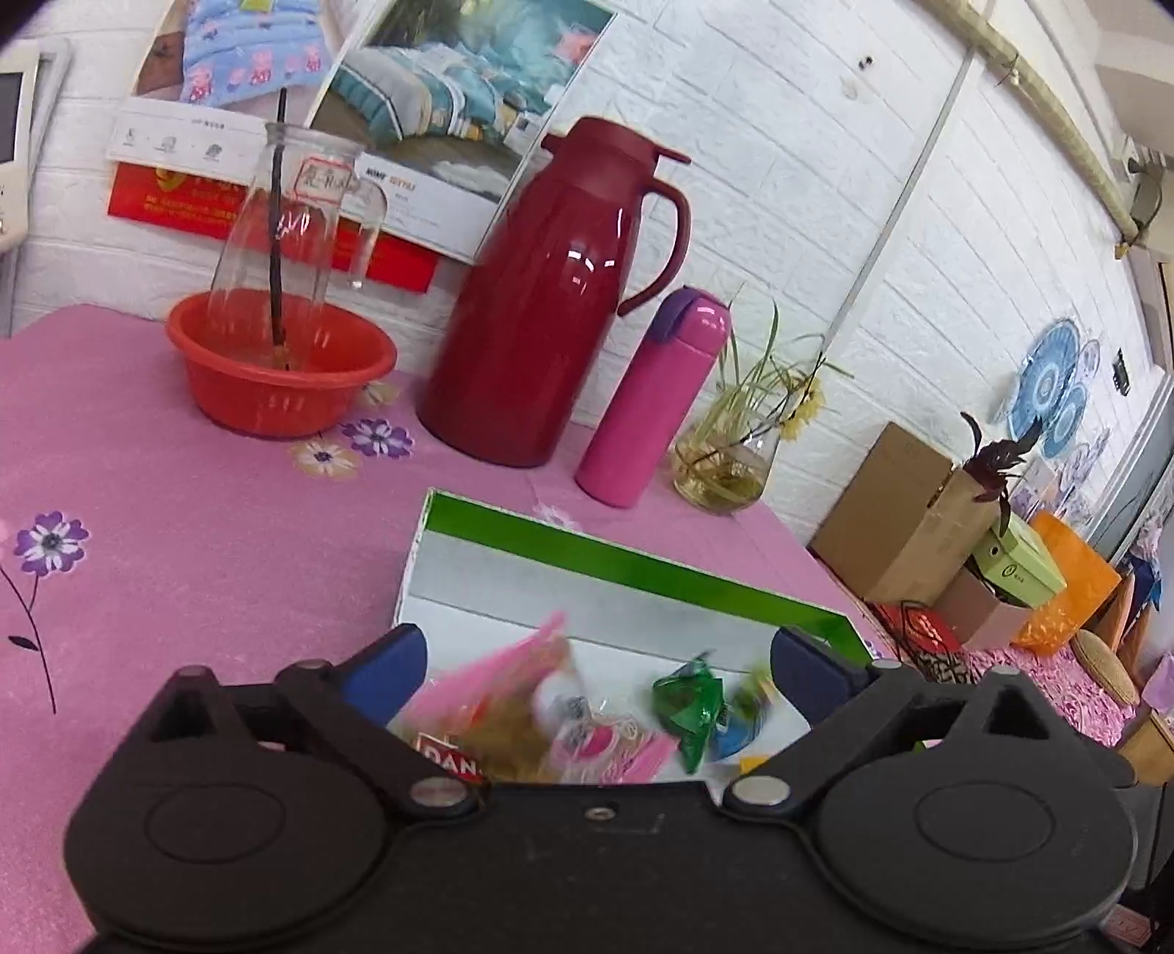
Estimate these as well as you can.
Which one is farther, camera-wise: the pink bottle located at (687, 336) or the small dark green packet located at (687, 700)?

The pink bottle.

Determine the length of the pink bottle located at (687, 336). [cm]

19.9 cm.

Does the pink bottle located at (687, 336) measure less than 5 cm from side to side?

No.

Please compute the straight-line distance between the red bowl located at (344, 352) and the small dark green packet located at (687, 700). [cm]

37.5 cm.

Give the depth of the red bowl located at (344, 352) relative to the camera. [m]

0.412 m.

